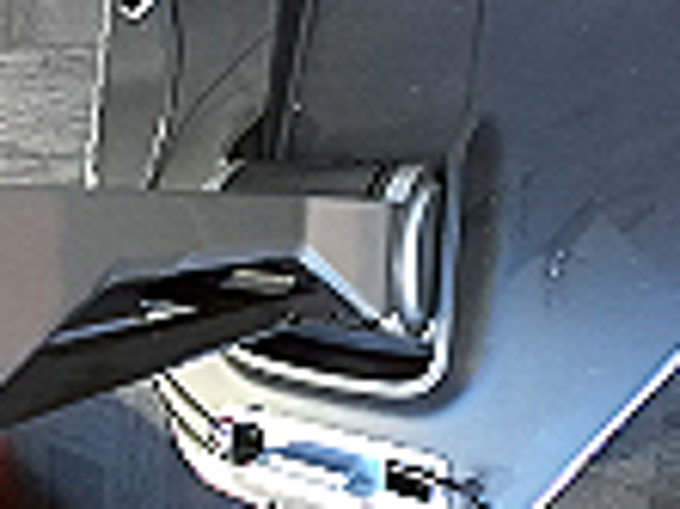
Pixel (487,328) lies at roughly 40.6 centimeters from the camera.
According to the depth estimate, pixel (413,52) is 47.9 centimeters from the camera.
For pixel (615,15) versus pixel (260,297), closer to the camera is pixel (260,297).
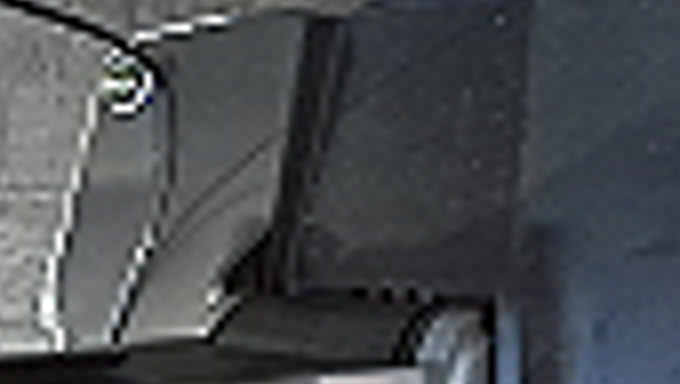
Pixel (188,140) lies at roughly 60.6 centimeters from the camera.
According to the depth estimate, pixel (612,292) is 41.0 centimeters from the camera.
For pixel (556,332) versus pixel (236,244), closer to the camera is pixel (556,332).
